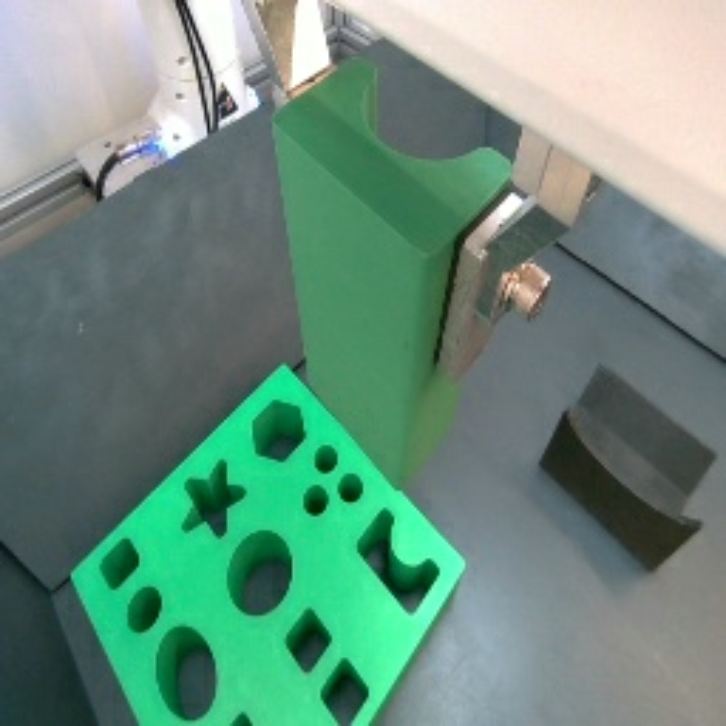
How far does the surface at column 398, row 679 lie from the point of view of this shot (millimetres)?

337

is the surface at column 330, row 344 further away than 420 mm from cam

no

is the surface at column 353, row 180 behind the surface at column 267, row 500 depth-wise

no

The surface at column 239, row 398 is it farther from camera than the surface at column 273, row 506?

yes

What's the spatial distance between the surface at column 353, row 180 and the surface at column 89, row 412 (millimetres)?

382

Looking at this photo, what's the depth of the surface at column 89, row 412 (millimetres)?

405

